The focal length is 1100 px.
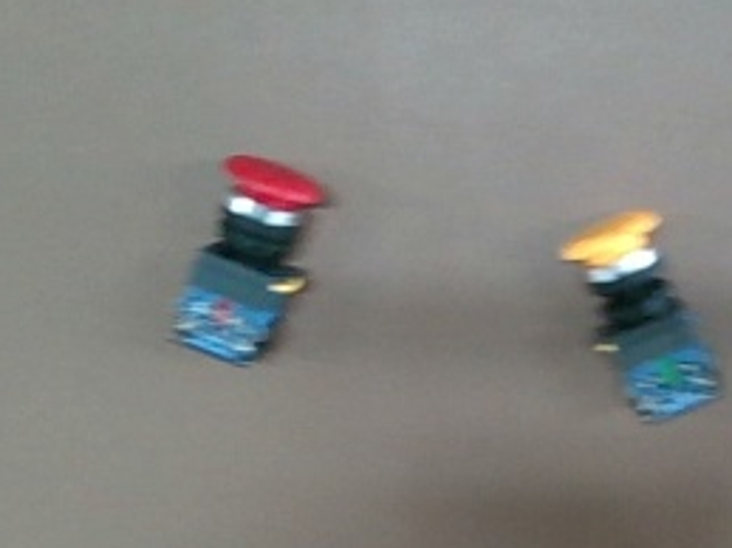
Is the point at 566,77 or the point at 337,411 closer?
the point at 566,77

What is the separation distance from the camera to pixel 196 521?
0.497m

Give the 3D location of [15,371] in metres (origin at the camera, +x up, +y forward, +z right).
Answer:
(-0.043, 0.501, -0.148)

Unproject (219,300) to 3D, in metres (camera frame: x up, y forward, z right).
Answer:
(-0.012, 0.451, -0.056)

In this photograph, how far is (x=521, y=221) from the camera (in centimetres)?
45.1

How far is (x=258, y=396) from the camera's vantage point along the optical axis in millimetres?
483

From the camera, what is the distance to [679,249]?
44.0 cm

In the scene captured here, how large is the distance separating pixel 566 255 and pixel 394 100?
9.4cm

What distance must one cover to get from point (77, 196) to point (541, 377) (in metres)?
0.205

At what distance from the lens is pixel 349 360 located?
18.61 inches

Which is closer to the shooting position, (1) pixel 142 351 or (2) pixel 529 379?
(2) pixel 529 379

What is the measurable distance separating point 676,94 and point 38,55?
25.6cm

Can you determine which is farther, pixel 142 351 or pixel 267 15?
pixel 142 351

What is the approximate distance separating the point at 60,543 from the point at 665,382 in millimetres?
280

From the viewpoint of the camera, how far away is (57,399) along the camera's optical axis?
50.0cm

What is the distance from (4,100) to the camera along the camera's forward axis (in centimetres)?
48.4

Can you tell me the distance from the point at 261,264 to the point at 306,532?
0.124 meters

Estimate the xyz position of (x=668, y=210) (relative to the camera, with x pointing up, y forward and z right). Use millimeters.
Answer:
(27, 438, 123)

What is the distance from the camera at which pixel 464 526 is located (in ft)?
1.555

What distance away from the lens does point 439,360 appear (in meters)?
0.465

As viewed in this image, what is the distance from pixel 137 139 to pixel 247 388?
111 mm
